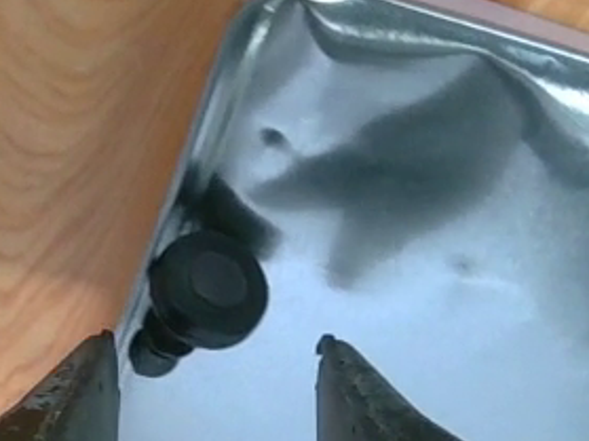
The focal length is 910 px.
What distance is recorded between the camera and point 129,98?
0.456 ft

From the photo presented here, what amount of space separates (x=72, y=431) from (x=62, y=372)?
2.2 centimetres

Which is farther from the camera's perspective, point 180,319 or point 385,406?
point 180,319

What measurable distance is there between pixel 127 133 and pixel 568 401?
97 mm

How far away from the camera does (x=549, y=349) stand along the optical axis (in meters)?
0.167

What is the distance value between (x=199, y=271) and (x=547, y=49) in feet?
0.198

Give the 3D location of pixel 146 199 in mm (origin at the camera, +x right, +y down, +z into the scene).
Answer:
(-25, -3, 151)

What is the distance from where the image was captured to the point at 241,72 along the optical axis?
13.4 centimetres

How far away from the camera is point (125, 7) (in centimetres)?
13.0

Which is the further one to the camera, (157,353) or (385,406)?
(157,353)

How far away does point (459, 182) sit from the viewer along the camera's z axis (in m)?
0.145

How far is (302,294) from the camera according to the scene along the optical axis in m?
0.161

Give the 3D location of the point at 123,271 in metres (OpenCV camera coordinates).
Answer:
(-0.031, 0.009, 0.162)

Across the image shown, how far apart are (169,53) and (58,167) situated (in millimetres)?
29

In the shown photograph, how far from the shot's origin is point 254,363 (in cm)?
17.3

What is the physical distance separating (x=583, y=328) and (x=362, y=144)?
55 mm

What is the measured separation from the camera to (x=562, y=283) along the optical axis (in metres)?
0.157

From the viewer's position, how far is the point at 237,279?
5.73 inches

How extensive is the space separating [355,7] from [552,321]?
70mm

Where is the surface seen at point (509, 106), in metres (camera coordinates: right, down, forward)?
(0.031, -0.016, 0.135)
